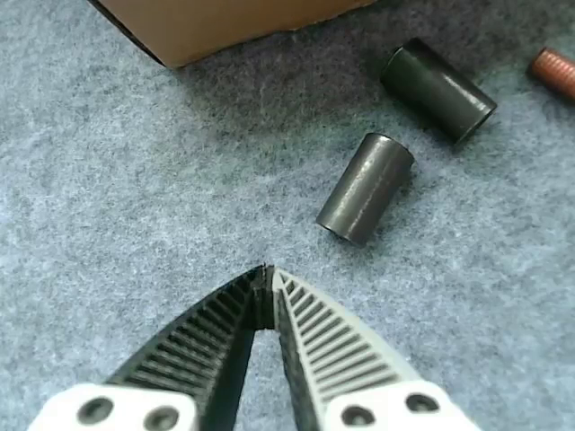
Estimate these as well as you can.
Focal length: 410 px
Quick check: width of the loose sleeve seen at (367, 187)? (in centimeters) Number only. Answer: 1.6
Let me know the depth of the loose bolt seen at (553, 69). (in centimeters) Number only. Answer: 12.1
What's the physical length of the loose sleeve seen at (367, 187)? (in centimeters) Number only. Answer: 3.3
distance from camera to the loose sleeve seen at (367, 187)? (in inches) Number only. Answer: 4.8
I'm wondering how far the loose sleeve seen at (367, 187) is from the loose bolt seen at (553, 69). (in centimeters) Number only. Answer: 6.6
